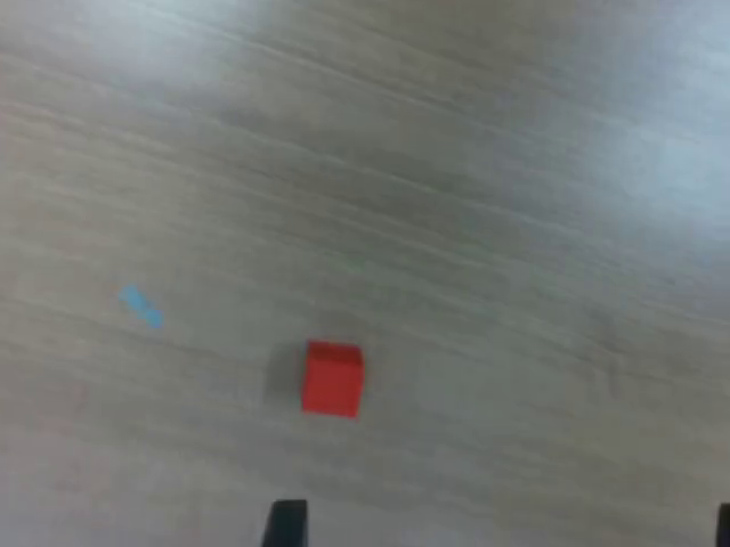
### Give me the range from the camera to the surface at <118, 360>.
The depth is 32.8 centimetres.

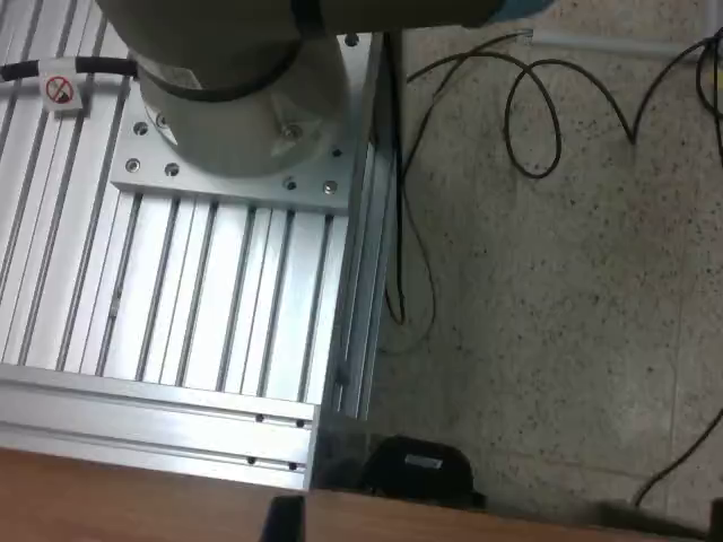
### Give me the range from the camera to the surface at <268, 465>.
The depth is 49.0 centimetres.

